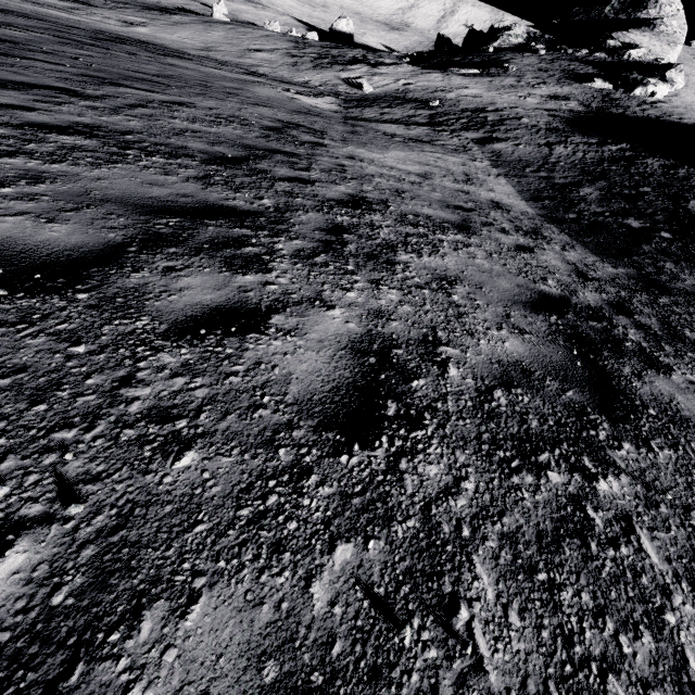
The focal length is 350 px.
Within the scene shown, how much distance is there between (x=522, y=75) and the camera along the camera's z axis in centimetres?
3184

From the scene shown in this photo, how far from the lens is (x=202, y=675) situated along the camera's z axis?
0.95 meters

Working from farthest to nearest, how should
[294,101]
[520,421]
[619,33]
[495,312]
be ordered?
1. [619,33]
2. [294,101]
3. [495,312]
4. [520,421]

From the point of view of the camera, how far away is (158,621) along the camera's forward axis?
1.02 m

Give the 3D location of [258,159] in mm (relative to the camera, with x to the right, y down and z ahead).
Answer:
(-1545, -3289, 6066)

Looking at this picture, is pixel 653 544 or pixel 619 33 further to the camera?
pixel 619 33

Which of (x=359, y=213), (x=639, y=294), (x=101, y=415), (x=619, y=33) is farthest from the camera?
(x=619, y=33)

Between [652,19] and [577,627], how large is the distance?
7081 centimetres

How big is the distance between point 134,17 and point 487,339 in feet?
119

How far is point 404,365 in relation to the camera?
2359 millimetres

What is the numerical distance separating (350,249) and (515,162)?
14.4 m

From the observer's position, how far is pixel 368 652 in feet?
3.54

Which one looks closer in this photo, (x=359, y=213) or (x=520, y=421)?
(x=520, y=421)

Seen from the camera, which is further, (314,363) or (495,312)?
(495,312)

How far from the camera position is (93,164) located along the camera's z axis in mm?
3916

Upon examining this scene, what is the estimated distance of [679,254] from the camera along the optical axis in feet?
28.9

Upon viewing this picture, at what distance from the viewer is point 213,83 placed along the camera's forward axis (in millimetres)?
12469

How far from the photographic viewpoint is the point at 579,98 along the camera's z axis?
28234 mm

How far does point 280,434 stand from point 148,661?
2.81ft

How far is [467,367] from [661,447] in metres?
1.37

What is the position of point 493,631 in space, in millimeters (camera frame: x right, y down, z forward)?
(508, 987, 1208)

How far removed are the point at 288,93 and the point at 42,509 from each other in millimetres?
20125

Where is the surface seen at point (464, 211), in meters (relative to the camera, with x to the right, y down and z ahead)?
(2.49, -2.91, 7.42)
